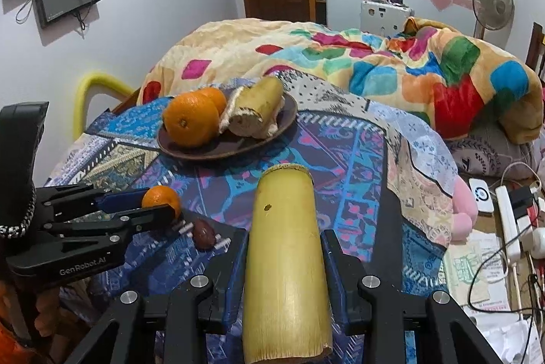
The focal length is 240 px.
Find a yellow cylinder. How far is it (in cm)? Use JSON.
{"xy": [285, 317], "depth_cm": 7.6}
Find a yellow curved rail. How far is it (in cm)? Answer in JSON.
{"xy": [95, 78], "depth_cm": 95.2}
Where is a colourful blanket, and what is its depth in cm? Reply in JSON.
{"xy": [444, 76], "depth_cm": 49.2}
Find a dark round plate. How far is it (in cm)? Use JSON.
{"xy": [227, 144], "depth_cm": 28.3}
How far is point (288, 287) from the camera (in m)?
0.084
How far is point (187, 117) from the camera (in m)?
0.243
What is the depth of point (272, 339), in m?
0.071
